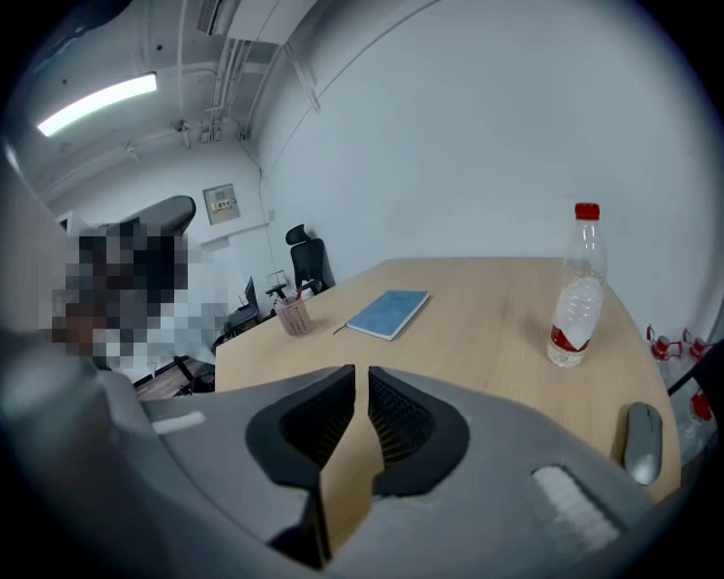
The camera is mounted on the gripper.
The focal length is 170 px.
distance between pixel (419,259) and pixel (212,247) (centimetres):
263
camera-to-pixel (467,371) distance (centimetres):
22
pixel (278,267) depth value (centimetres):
253
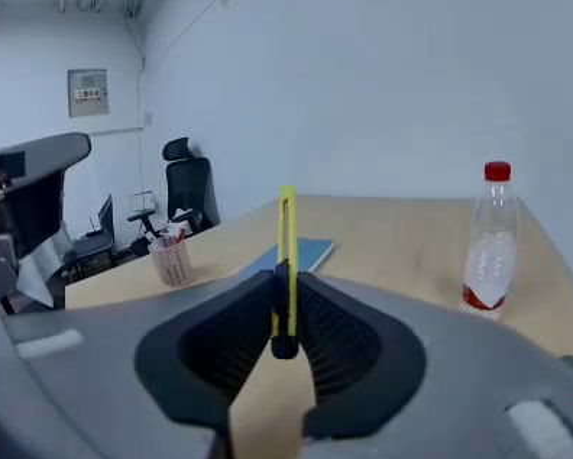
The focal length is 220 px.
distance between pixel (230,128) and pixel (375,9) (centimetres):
102
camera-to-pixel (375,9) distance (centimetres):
51
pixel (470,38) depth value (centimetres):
39
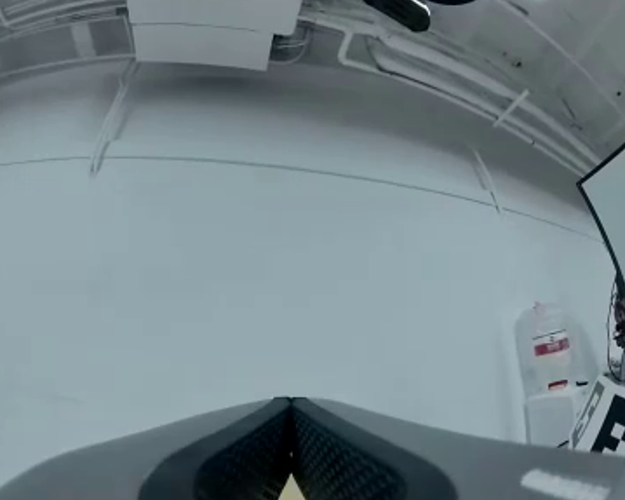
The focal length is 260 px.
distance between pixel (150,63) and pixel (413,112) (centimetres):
207
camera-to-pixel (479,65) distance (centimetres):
157
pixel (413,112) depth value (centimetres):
203
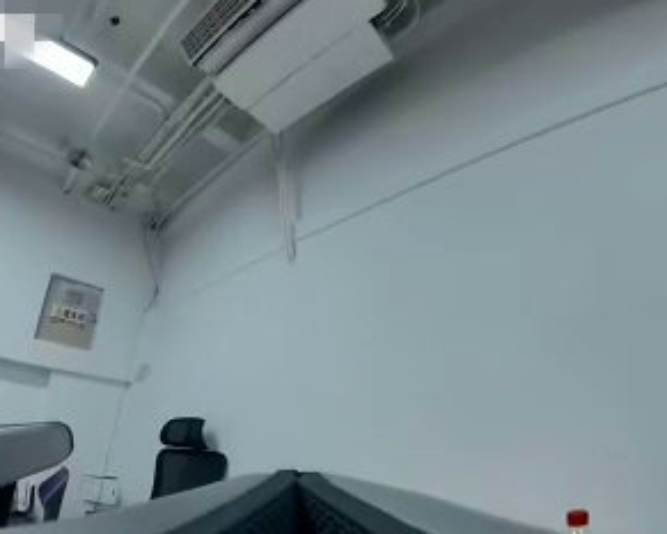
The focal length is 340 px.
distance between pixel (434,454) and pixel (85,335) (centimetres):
259
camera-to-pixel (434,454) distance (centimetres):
102
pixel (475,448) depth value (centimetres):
95
